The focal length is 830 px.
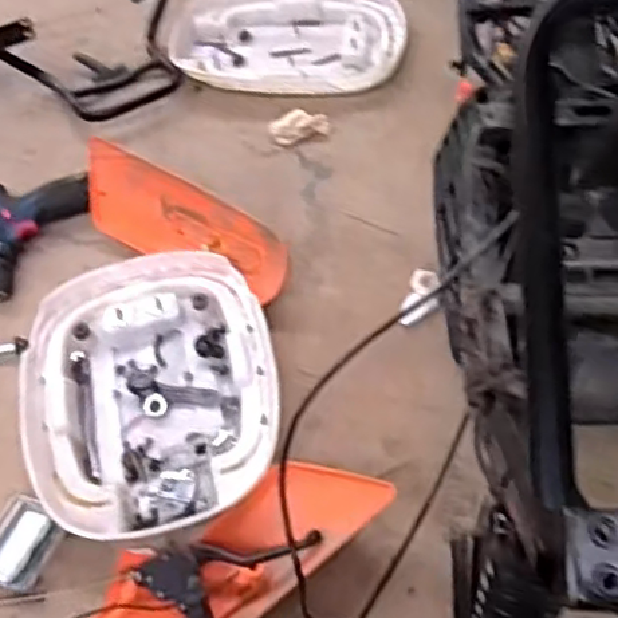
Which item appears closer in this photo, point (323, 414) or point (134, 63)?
point (323, 414)

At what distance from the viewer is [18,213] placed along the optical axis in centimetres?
114.0

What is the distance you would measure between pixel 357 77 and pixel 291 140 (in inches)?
6.74

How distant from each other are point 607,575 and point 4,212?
1011mm

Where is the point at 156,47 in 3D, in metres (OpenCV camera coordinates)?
(-0.258, -0.441, 1.390)

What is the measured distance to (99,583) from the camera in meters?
0.823

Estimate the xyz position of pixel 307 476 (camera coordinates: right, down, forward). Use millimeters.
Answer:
(-1, 162, 810)

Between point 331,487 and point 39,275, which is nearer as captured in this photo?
point 331,487

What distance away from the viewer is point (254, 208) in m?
1.155

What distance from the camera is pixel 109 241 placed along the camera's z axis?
1162 millimetres

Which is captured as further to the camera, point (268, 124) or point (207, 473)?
point (268, 124)

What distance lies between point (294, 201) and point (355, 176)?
0.099 metres

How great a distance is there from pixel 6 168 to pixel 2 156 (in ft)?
0.116

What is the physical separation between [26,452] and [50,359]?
0.449ft

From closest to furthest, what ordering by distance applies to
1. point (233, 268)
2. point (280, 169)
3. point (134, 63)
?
point (233, 268) → point (280, 169) → point (134, 63)

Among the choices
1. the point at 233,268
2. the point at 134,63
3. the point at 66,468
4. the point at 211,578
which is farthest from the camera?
the point at 134,63

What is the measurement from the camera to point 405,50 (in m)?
1.336

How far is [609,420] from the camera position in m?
0.662

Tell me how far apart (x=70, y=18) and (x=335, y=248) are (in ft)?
2.605

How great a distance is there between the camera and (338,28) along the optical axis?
4.568ft

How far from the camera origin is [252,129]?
125.5 centimetres

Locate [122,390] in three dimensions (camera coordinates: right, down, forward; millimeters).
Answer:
(-211, 92, 943)

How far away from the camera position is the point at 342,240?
110.0 centimetres
